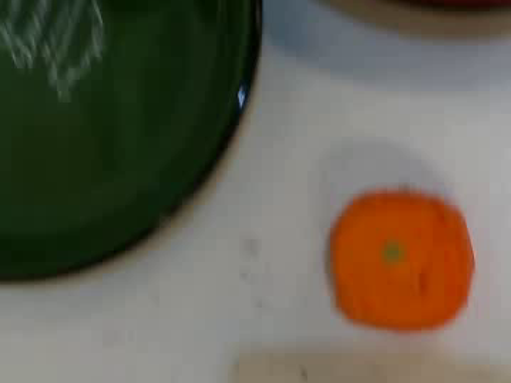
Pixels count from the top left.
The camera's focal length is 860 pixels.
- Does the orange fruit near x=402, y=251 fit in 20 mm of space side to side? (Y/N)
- N.
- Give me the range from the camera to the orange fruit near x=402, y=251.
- 344 mm.
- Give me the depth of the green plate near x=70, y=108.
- 391 mm.
